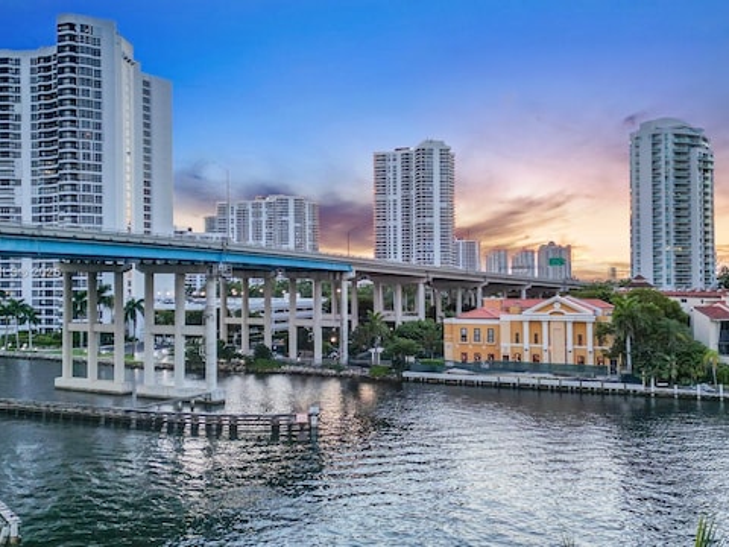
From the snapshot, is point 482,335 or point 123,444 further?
point 482,335

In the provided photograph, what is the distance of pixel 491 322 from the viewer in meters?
70.7

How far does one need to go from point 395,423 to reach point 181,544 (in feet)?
74.5

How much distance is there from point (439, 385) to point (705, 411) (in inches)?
890

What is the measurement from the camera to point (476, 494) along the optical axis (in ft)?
99.6

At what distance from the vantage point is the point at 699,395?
5375 cm

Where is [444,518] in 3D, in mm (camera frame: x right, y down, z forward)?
(3167, 9762, 27481)

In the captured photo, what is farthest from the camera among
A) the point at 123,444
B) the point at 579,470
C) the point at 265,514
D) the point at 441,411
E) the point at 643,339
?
the point at 643,339

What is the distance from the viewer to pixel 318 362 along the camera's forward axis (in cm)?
7867

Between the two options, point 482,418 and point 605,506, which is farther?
point 482,418

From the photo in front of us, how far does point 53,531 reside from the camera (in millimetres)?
26213

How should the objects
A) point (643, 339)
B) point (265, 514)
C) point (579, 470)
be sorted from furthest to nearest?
point (643, 339) → point (579, 470) → point (265, 514)

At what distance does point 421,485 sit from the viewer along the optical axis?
104 feet

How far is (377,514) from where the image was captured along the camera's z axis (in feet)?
91.6

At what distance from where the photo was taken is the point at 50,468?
115 feet

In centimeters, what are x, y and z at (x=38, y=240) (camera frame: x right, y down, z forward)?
(-2266, -226, 4754)

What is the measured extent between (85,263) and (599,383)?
44940 mm

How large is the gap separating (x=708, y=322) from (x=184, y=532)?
52129 mm

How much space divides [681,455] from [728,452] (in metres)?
2.84

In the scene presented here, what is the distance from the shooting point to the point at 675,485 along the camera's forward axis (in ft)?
104

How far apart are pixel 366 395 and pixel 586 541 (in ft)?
113

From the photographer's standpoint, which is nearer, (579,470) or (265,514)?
(265,514)

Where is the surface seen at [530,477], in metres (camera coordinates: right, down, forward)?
(7.87, 9.67, 32.77)
